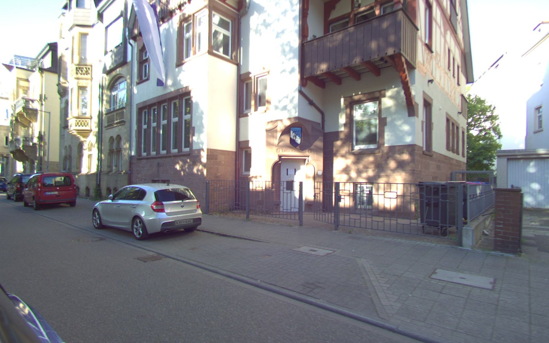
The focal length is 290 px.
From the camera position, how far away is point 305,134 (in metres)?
11.6

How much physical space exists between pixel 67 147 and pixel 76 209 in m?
10.9

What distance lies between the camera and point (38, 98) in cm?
2853

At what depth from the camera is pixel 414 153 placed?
9.96 m

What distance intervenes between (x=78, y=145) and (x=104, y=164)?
4.86 meters

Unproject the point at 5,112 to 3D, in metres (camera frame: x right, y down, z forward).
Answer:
(-35.95, -7.62, 38.62)

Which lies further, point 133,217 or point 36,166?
point 36,166

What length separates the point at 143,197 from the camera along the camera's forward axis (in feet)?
24.3

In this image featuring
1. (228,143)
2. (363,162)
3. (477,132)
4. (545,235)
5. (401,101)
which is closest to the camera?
(545,235)

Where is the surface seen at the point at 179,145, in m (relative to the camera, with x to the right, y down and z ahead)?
(-4.24, -1.13, 13.10)

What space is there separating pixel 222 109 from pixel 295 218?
5.54 m

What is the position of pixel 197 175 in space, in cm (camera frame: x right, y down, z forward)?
(-312, 16, 1193)

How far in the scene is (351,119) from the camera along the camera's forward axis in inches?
456

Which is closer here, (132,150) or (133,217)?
(133,217)

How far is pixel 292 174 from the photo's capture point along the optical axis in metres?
12.0

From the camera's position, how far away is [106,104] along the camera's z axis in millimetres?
18445

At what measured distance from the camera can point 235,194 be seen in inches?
501

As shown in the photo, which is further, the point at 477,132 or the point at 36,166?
the point at 477,132

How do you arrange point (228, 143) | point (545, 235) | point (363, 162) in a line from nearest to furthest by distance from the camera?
point (545, 235)
point (363, 162)
point (228, 143)

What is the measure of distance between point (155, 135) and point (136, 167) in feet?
8.05

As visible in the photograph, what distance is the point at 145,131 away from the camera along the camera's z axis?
52.1ft

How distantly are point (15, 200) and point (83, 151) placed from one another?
4897 millimetres

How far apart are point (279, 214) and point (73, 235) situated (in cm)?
638
